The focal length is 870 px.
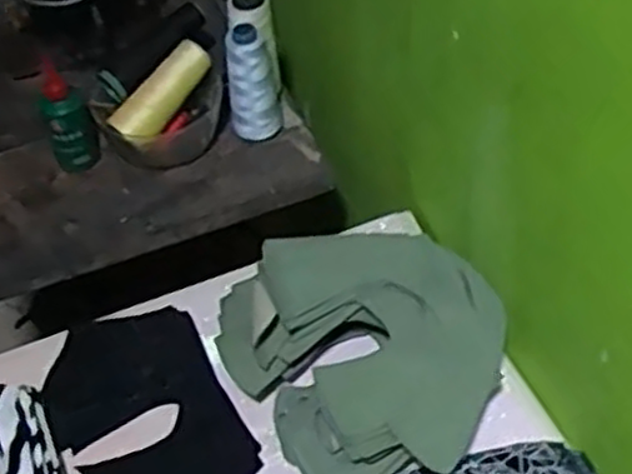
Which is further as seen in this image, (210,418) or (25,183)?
(25,183)

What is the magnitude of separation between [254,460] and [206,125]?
327 millimetres

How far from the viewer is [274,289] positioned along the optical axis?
617 mm

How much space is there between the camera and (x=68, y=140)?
802 mm

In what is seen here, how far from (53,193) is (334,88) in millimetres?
304

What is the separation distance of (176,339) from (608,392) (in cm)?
31.6

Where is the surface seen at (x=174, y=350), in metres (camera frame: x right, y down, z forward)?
(-0.109, 0.087, 0.662)

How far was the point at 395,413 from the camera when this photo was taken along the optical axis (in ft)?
1.841

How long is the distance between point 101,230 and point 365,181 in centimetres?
26.4

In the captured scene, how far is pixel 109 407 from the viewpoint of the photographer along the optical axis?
0.643 m

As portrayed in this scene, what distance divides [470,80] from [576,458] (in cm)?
26.1

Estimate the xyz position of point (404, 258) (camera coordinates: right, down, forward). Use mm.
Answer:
(64, 16, 635)

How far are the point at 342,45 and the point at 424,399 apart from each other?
0.415m

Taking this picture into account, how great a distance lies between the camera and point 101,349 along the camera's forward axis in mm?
661

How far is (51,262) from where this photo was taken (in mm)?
759

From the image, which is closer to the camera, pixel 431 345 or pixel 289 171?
pixel 431 345

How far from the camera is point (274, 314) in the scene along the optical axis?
0.612m

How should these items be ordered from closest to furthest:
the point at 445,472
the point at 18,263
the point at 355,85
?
the point at 445,472 → the point at 18,263 → the point at 355,85

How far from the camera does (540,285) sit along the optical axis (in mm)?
571

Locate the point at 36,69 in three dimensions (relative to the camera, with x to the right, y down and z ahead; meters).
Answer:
(-0.288, -0.173, 0.894)

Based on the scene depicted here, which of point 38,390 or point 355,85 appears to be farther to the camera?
point 355,85

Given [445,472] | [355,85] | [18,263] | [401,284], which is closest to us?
[445,472]

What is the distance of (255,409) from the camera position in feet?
2.090
